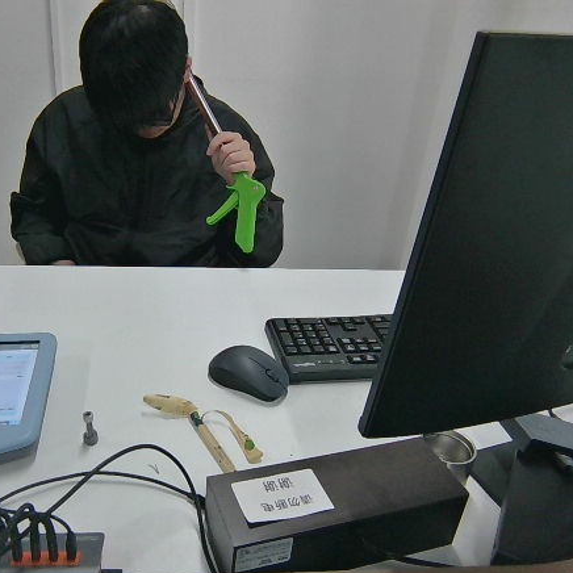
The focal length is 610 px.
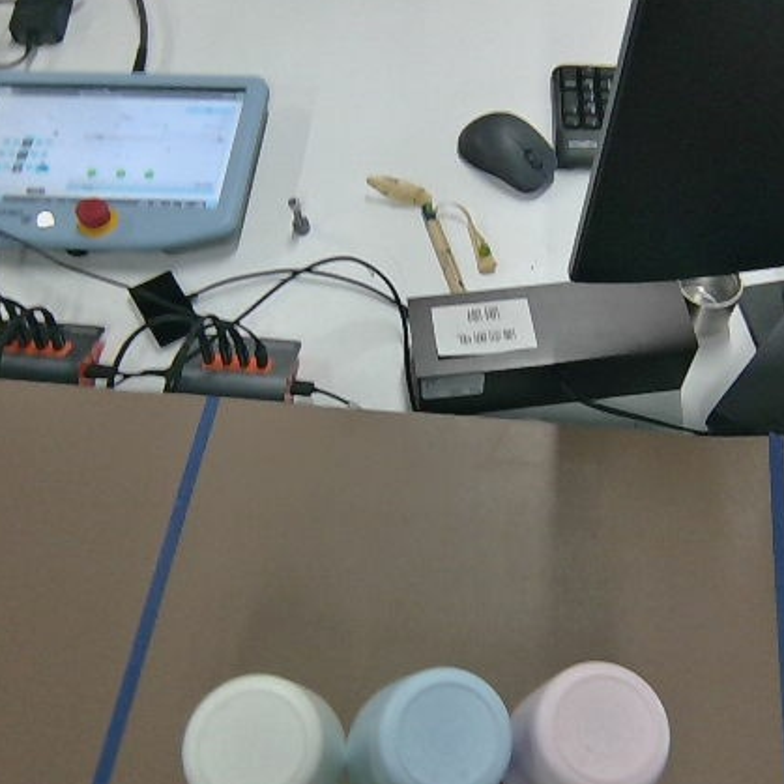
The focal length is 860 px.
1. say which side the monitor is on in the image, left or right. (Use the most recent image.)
Left
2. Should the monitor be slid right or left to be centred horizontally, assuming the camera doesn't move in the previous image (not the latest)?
Left
